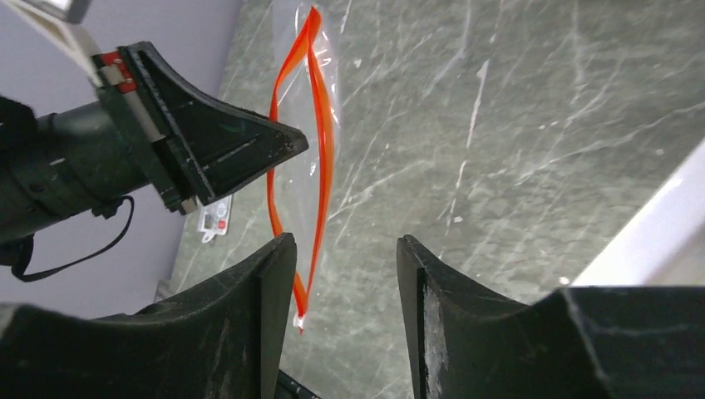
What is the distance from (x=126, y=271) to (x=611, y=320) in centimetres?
74.4

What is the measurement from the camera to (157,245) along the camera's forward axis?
0.663 meters

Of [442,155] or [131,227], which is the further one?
[131,227]

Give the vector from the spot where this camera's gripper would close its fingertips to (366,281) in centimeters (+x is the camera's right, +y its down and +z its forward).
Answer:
(1.4, 8.1, 28.2)

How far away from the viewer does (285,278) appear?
133 millimetres

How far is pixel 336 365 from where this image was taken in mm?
437

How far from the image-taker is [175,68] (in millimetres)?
635

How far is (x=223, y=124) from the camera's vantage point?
23.1 cm

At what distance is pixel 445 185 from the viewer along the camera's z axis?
1.292 feet

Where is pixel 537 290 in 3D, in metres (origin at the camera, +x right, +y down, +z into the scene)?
(0.163, 0.084, 0.327)

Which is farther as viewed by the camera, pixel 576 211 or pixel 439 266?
pixel 576 211

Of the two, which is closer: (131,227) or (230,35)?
(131,227)

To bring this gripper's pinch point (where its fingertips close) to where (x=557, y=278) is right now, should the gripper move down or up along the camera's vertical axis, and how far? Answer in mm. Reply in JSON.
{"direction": "down", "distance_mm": 54}

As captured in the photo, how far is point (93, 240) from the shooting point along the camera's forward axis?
57.7 cm

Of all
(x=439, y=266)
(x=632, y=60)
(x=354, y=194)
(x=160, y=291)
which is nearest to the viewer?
(x=439, y=266)

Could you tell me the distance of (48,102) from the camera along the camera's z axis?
0.504 m

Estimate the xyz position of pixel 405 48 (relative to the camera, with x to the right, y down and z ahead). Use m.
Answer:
(0.058, -0.188, 0.452)

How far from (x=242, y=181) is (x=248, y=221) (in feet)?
1.121

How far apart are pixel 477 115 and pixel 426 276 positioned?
1.078ft

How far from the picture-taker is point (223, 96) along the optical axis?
0.669m

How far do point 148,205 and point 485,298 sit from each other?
689 millimetres

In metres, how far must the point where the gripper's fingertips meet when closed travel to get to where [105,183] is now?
0.152

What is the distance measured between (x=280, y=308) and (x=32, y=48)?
598 mm

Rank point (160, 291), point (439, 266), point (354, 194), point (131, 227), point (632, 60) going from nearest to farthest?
point (439, 266) < point (632, 60) < point (354, 194) < point (131, 227) < point (160, 291)

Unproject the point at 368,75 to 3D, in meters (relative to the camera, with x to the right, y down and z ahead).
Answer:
(0.013, -0.163, 0.479)

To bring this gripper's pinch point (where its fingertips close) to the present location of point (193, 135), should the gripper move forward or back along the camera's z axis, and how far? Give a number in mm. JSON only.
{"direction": "forward", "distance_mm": 72}

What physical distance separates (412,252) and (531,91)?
310 mm
